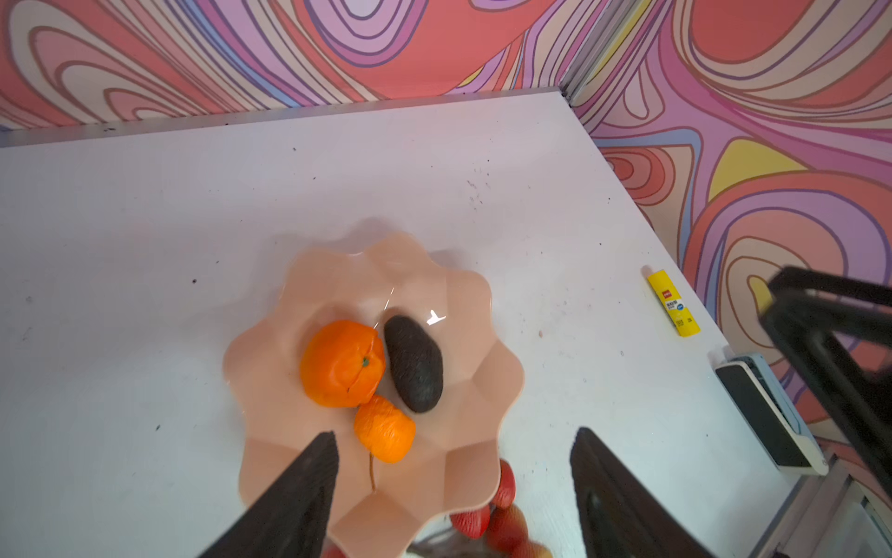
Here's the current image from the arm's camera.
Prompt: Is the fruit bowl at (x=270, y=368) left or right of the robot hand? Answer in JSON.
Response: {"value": "left"}

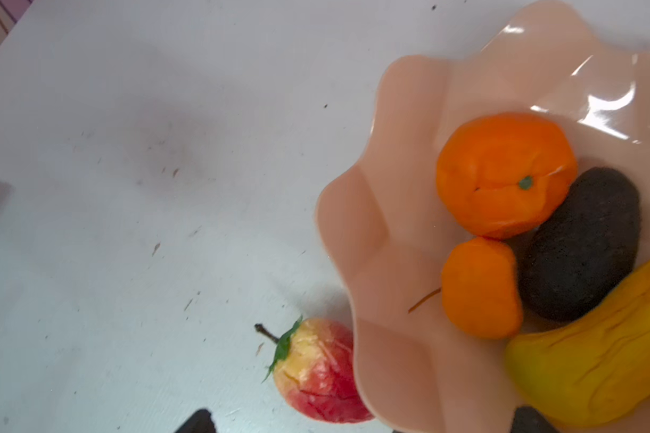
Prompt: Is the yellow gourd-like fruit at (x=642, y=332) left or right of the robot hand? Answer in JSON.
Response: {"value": "right"}

